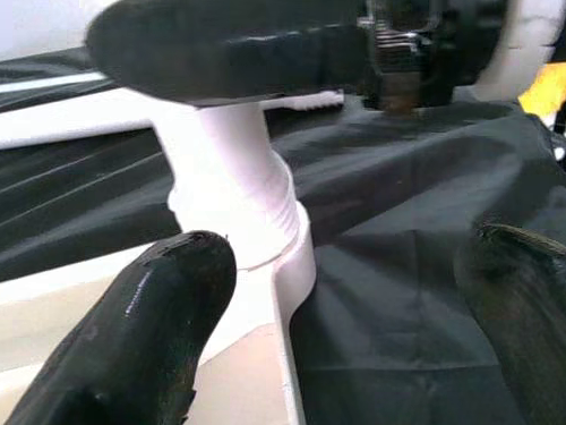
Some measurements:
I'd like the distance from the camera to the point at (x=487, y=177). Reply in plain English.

The range from the camera to the point at (x=487, y=177) is 0.30 m.

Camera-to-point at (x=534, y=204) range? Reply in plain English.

In camera coordinates, the point at (x=534, y=204) has a depth of 0.28 m.

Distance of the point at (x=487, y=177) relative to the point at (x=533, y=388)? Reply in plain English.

The distance of the point at (x=533, y=388) from the point at (x=487, y=177) is about 0.26 m.

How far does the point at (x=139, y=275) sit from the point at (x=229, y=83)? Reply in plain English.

The straight-line distance between the point at (x=229, y=83) and the point at (x=139, y=275) is 0.05 m.

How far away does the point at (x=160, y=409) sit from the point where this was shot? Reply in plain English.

Along the camera's viewing axis, the point at (x=160, y=409) is 0.07 m out.

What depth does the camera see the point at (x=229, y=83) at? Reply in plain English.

The estimated depth of the point at (x=229, y=83) from the camera is 0.10 m.

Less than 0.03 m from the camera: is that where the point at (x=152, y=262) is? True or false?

false

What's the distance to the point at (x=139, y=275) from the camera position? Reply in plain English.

From where the picture was taken, the point at (x=139, y=275) is about 0.07 m away.

